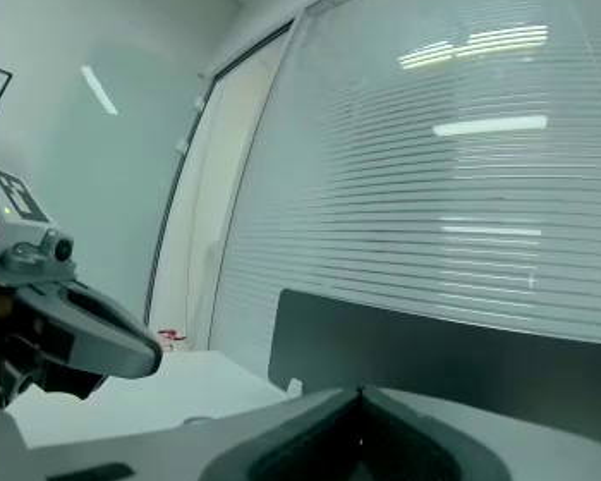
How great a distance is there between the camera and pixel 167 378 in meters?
0.557

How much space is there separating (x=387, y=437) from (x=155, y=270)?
1850 millimetres

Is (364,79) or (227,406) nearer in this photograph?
(227,406)

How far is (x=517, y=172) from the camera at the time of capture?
35.6 centimetres

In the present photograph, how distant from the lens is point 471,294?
37.1 centimetres

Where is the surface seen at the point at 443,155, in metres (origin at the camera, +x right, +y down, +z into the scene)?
(0.289, -0.184, 0.471)

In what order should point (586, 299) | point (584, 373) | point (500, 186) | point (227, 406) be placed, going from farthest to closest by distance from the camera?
point (227, 406) > point (500, 186) > point (586, 299) > point (584, 373)

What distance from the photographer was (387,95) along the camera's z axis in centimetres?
62.4

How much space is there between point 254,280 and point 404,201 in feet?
1.632

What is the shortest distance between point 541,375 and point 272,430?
39.8 centimetres

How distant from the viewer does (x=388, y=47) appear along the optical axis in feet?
2.211

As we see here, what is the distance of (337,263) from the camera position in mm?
594

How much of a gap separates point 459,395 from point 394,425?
0.359 m

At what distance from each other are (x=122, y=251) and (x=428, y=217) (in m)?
1.729

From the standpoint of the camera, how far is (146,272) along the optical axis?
1612mm

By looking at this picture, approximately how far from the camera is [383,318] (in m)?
0.433

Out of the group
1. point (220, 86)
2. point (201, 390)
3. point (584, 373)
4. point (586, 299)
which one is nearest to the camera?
point (584, 373)

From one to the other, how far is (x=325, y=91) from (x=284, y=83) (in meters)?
0.304

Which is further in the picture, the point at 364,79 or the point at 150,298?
the point at 150,298

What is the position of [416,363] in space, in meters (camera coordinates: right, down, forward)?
(0.186, 0.205, 0.370)

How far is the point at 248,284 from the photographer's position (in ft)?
2.665

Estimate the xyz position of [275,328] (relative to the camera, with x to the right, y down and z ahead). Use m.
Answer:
(-0.066, 0.216, 0.624)

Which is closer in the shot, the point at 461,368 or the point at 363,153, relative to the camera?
the point at 461,368
